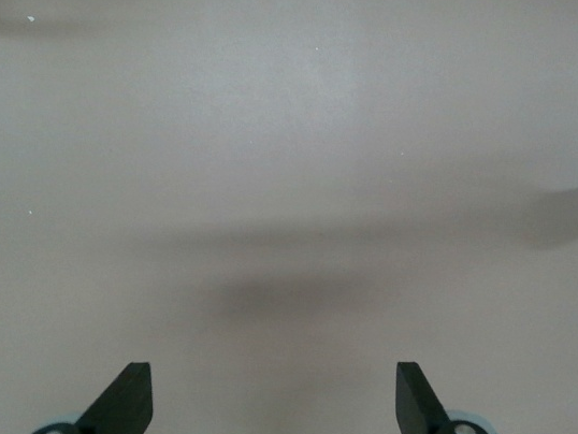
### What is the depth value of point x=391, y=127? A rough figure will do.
54 cm

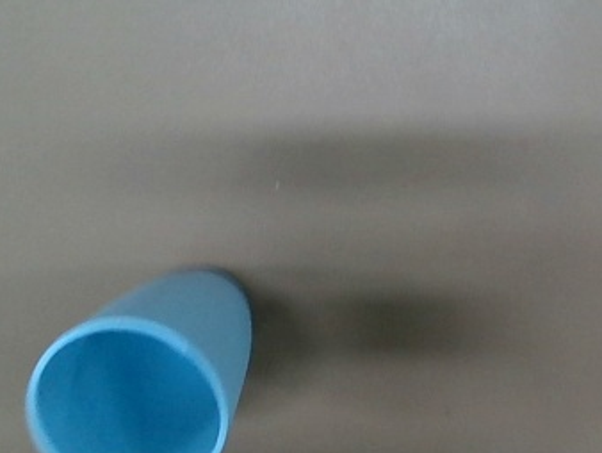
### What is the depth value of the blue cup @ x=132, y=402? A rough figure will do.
35 cm

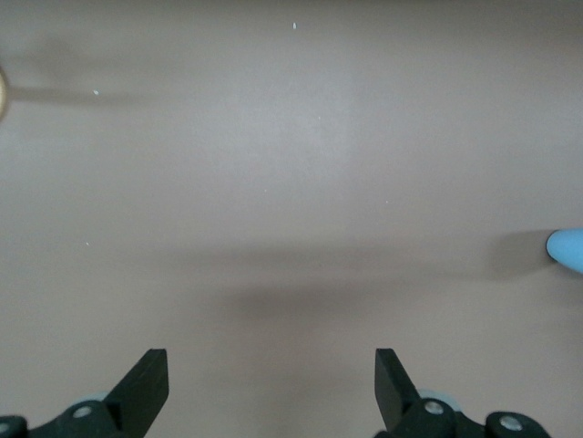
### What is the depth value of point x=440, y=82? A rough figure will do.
56 cm

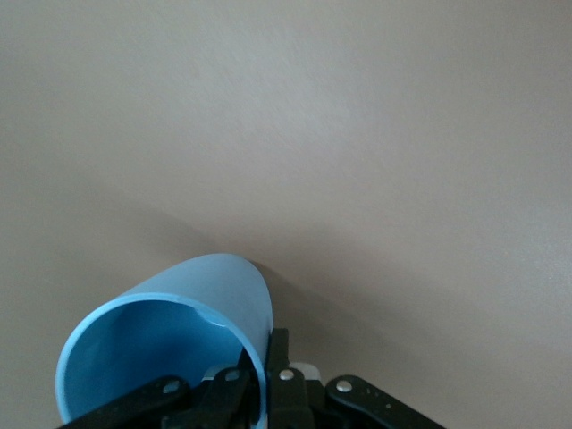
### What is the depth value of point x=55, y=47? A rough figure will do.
23 cm

